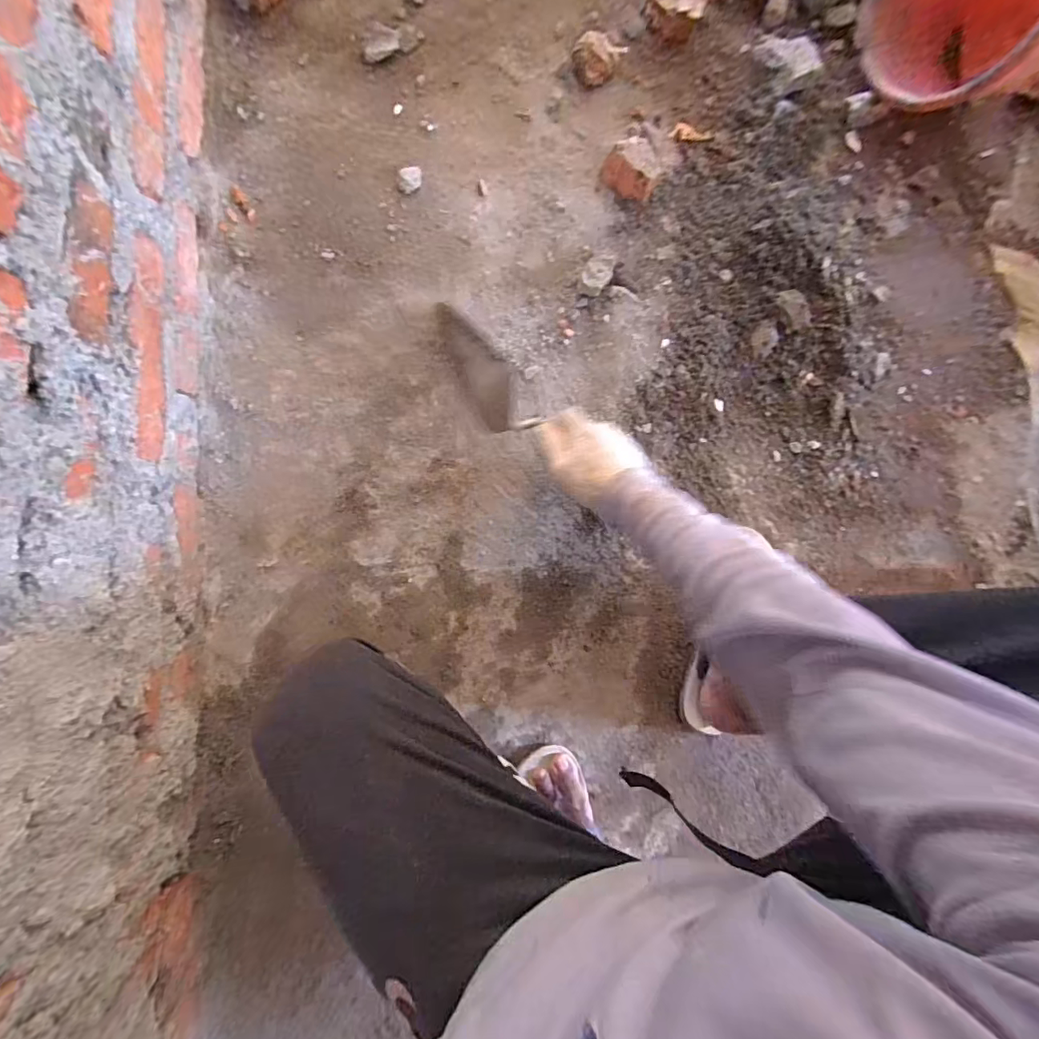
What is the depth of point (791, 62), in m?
0.619
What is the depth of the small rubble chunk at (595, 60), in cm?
61.1
